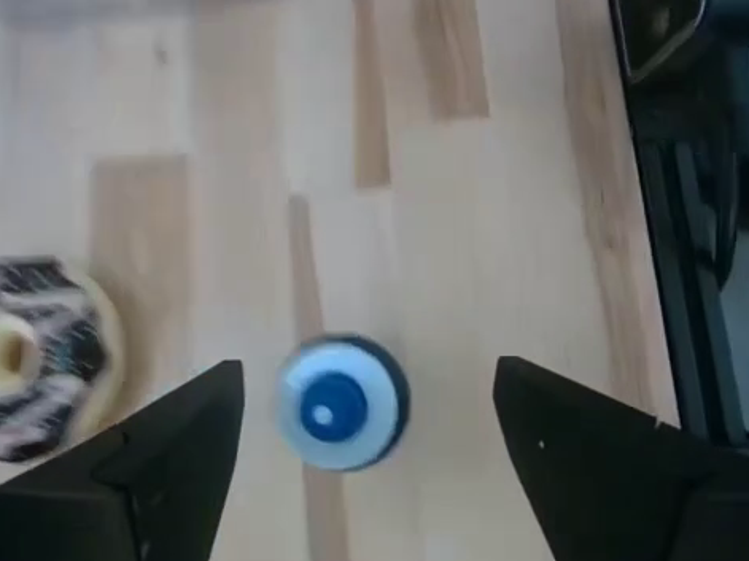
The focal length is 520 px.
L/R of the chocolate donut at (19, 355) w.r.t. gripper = left
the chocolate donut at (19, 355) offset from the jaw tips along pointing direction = 8 cm
